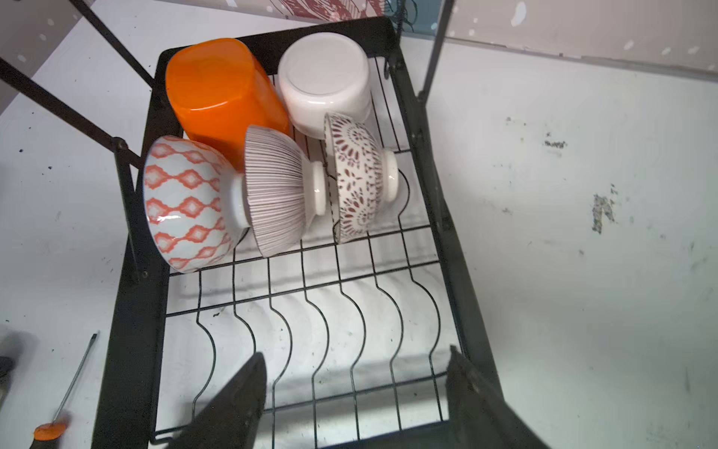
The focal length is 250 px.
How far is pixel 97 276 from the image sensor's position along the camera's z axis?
0.286m

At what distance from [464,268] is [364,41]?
0.959 feet

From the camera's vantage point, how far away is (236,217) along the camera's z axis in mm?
222

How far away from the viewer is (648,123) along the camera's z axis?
32.6 cm

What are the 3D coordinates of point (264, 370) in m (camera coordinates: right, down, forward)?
(-0.033, 0.051, 0.092)

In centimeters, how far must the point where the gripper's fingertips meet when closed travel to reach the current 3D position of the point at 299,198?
13.8

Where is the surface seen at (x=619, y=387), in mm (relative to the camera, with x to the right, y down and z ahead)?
(244, 144, 233)

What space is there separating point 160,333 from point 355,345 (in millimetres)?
183

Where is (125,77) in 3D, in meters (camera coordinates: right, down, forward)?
(-0.355, -0.207, 0.386)

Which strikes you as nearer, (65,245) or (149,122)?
(149,122)

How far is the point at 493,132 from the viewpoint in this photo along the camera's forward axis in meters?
0.329

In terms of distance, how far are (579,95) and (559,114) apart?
0.046 metres

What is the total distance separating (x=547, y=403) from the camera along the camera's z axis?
9.11 inches

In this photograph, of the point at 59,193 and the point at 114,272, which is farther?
the point at 59,193

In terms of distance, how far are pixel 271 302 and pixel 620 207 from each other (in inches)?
15.92

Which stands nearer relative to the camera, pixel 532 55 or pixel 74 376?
pixel 74 376

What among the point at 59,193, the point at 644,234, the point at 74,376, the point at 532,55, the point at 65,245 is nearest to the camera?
the point at 74,376

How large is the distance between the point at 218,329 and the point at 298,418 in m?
0.113

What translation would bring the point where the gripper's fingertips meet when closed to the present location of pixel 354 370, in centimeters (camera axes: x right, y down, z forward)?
(-0.1, 8.2, 14.5)

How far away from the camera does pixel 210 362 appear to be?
250 mm

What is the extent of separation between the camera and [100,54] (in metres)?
0.405

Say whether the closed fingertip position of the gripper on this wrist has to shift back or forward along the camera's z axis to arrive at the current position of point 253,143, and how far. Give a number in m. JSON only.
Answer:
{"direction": "forward", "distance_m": 0.098}

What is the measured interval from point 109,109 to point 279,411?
449 mm

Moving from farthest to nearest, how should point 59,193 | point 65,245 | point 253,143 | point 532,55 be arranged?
point 532,55, point 59,193, point 65,245, point 253,143

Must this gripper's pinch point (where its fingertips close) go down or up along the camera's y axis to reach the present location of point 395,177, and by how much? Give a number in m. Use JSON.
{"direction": "up", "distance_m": 0.087}

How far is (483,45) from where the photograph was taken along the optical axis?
0.399m

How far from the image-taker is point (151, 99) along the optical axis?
0.273 metres
